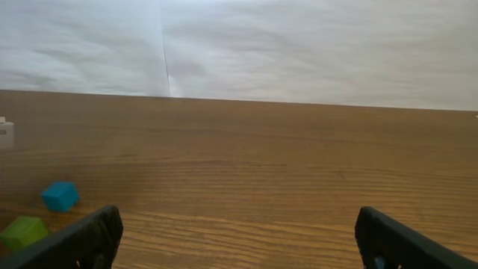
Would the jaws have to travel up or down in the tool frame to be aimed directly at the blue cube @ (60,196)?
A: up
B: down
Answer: B
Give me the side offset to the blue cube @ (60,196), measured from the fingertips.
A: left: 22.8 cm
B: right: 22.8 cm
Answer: A
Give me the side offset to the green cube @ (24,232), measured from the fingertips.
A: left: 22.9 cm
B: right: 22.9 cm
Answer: A
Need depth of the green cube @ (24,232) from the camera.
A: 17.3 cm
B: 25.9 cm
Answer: B
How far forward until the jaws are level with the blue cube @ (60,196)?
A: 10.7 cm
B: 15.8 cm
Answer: B
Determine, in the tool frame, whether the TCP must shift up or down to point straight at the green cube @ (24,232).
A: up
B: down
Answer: B
